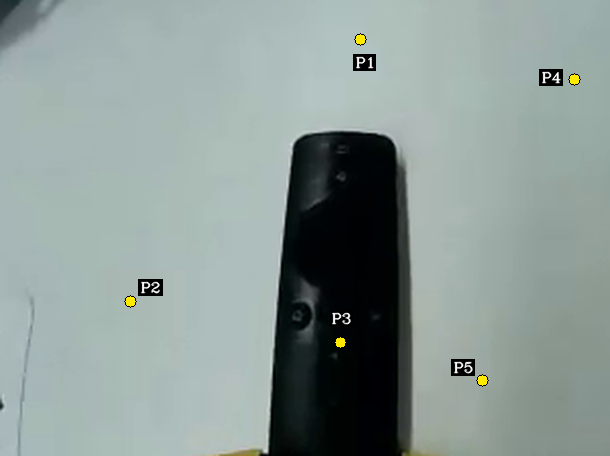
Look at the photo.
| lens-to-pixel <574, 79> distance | 149 millimetres |
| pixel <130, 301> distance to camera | 170 millimetres |
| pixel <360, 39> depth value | 188 millimetres |
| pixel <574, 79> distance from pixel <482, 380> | 131 millimetres |
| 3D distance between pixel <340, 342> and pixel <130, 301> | 102 millimetres |
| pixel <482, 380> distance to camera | 121 millimetres |
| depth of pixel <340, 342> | 113 millimetres |
